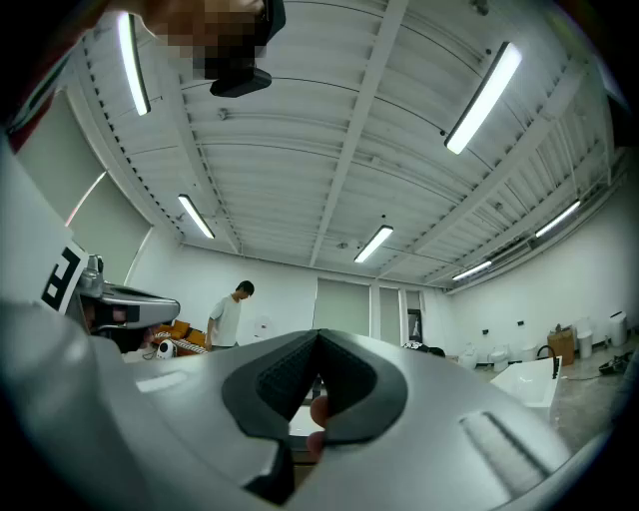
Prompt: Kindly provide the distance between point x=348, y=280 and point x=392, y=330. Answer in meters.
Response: 1.82 meters

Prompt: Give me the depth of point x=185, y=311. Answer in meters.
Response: 2.65 meters

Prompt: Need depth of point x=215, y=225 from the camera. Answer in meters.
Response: 2.74 meters

